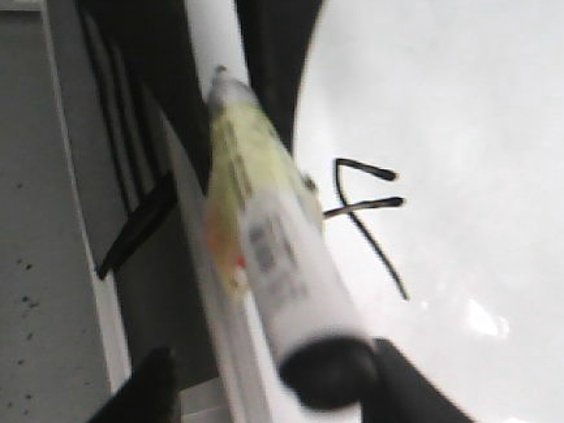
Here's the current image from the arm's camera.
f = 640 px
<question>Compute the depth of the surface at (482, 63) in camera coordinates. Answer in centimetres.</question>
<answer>28.0</answer>
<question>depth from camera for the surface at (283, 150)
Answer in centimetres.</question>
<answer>14.2</answer>
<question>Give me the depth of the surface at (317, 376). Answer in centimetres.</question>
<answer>9.5</answer>
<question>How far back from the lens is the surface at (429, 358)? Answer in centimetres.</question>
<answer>27.4</answer>
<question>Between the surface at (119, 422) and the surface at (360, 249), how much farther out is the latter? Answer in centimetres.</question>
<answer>20.8</answer>
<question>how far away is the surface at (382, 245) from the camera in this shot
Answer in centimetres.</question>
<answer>28.9</answer>
